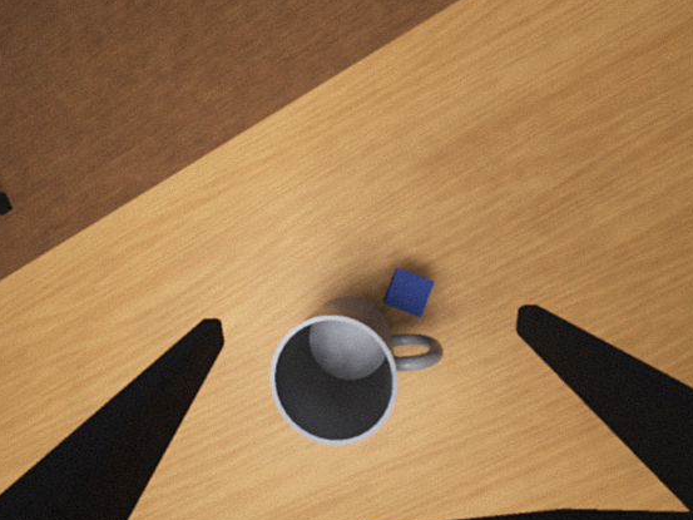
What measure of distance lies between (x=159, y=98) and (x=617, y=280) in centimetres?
142.2

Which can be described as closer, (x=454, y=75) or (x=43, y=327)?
(x=454, y=75)

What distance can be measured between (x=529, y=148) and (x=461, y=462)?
0.297 meters

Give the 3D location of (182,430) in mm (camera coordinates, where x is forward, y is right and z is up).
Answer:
(336, -172, -177)

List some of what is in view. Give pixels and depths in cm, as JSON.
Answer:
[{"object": "cube", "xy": [409, 292], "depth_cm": 28.0}, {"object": "mug", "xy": [343, 371], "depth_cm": 31.5}]

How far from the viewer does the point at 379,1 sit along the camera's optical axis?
3.573 ft

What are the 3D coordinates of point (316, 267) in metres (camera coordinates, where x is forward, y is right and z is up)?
(0.321, -0.030, -0.007)

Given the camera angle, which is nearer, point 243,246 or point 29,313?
point 243,246

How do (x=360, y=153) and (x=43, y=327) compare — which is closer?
(x=360, y=153)

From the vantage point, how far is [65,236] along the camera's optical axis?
1.214 meters

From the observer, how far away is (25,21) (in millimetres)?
1231

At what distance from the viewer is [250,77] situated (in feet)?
3.728

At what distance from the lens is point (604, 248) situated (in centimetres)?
29.4

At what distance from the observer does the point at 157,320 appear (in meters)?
0.339

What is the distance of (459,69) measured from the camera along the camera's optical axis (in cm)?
30.7

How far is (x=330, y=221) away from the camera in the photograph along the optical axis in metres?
0.320

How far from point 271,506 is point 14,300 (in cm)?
36.4

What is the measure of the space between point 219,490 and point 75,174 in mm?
1385
